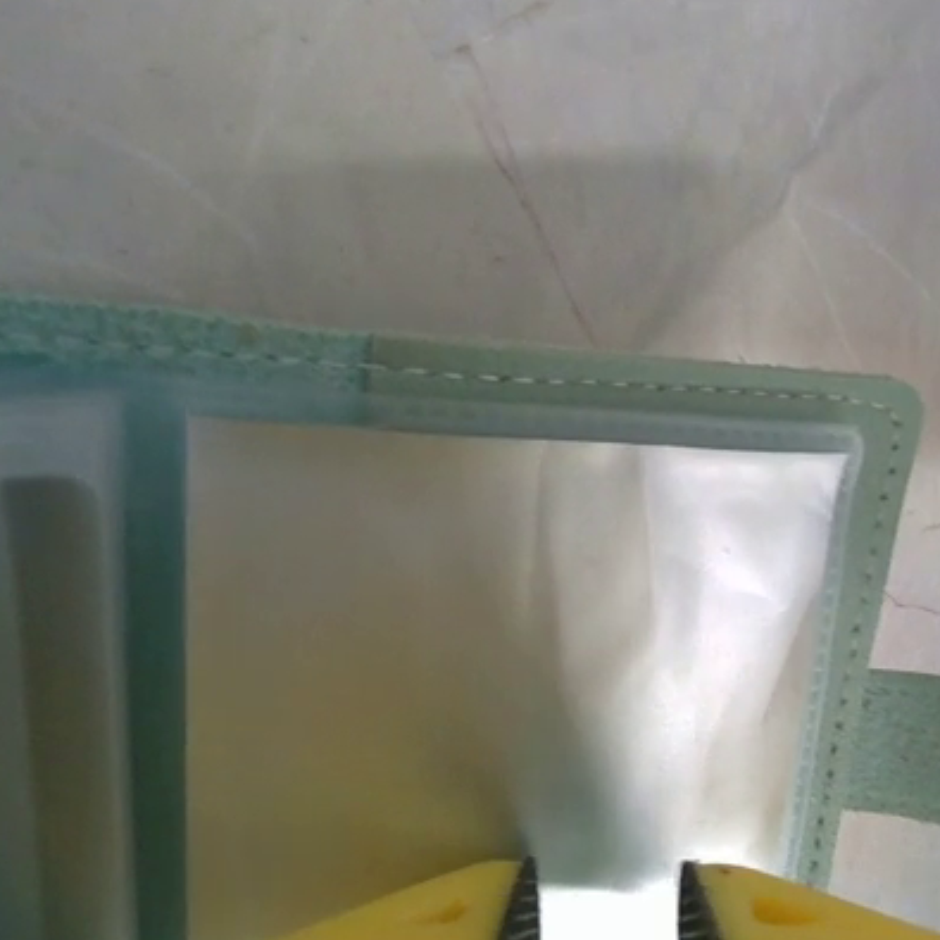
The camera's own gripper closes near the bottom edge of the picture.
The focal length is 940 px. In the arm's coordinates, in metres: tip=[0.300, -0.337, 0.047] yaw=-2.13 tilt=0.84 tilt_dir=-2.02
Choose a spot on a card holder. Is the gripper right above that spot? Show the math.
Card holder: pixel (522, 627)
Spot straight below the gripper: (565, 883)
Error right in the image ≈ 0.000 m
Error up in the image ≈ 0.028 m
Image right, in the arm's axes = (cos(yaw), sin(yaw)) = (cos(-2.13), sin(-2.13)) = (-0.531, -0.848)
Image up, in the arm's axes = (-sin(yaw), cos(yaw)) = (0.848, -0.531)
Move = error right × image right + error up × image up = 0.000 × (-0.531, -0.848) + 0.028 × (0.848, -0.531) = (0.024, -0.015) m
New position = tip + move = (0.300, -0.337) + (0.024, -0.015) = (0.324, -0.352) m
Length of the move = √(0.024² + (-0.015)²) = 0.028 m
Lined up (within 0.02 m)? 0.028 ≥ 0.02, so no
